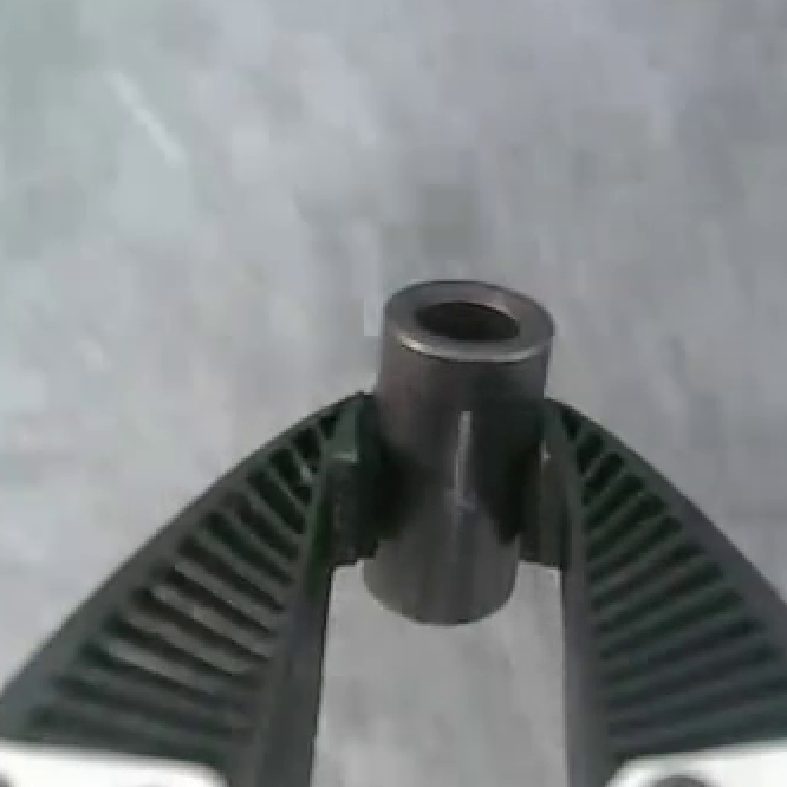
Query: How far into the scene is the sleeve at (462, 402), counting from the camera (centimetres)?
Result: About 11.0 cm.
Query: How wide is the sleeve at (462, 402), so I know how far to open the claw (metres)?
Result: About 0.017 m.
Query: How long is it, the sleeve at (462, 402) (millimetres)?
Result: About 39 mm.
